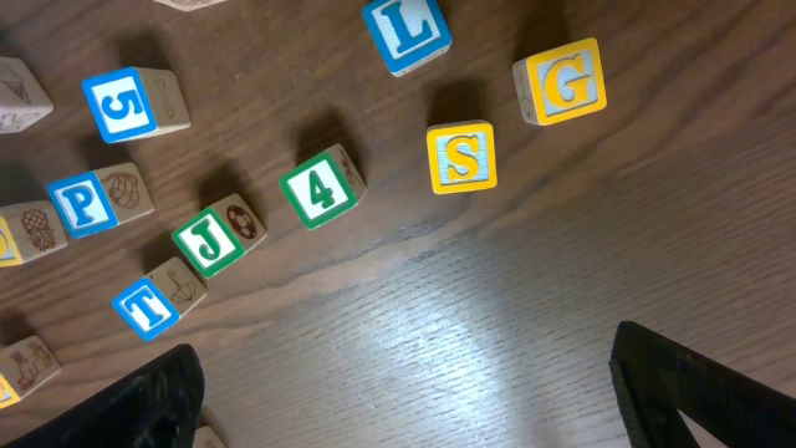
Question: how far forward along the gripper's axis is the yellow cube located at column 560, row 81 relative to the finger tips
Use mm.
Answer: Approximately 110 mm.

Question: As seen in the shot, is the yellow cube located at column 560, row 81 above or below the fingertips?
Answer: The yellow cube located at column 560, row 81 appears above the fingertips in the shot.

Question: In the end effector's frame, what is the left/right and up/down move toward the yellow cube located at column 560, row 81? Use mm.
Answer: To center the yellow cube located at column 560, row 81 on the tool axis, the gripper moves 71 mm to the right and 54 mm up.

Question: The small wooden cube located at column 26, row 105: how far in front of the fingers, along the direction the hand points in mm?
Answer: I'd say 142 mm.

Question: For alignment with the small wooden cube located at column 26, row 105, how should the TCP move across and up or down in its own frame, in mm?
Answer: Move 192 mm to the left and 40 mm up.

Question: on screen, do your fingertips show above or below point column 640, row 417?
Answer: In the photo, the fingertips are above point column 640, row 417.

